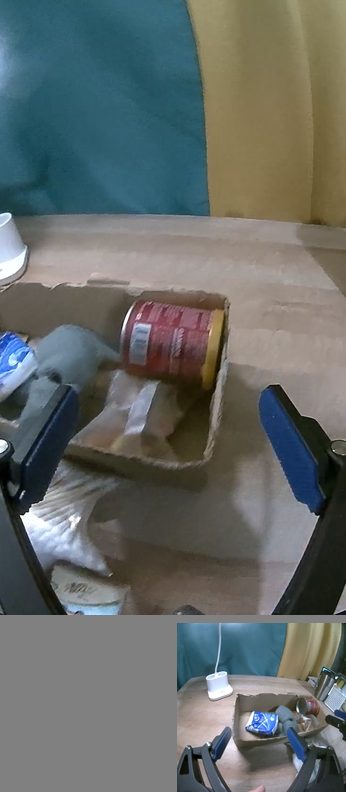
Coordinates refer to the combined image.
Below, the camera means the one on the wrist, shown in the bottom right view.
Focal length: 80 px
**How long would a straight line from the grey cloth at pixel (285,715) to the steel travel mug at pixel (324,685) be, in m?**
0.304 m or so.

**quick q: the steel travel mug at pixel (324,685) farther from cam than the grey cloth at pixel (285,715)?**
Yes

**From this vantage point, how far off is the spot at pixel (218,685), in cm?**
Looks like 27.5 cm.

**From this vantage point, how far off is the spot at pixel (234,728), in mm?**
It's about 139 mm away.

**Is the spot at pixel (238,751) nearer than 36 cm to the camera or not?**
Yes

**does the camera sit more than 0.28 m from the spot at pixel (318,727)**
No

